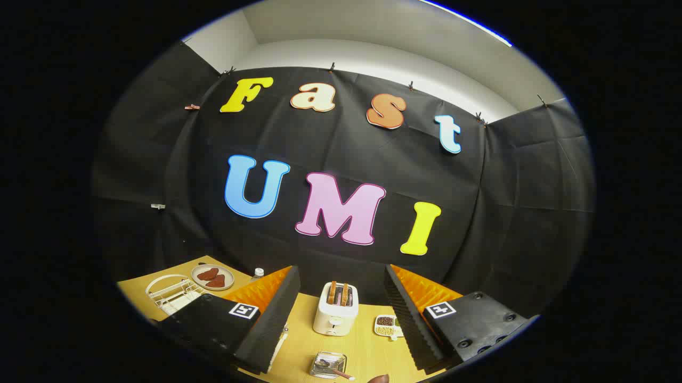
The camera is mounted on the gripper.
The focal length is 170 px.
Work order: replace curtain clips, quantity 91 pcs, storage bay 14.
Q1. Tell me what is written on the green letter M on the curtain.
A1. The letter M is pink or light purple, not green, and no writing can be seen on it.

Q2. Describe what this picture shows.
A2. A fisheye view from a gripper shows a wooden table with a white toaster, a plate of food and other small items, in front of a black curtain with colorful letters spelling "Fast UMI".

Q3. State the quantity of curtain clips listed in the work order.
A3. 91 pcs

Q4. Depth check: is the spot at pixel <393, 207> in front of the white toaster seen at <334, 310> from the camera's point of view? Return JSON.
A4. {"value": false}

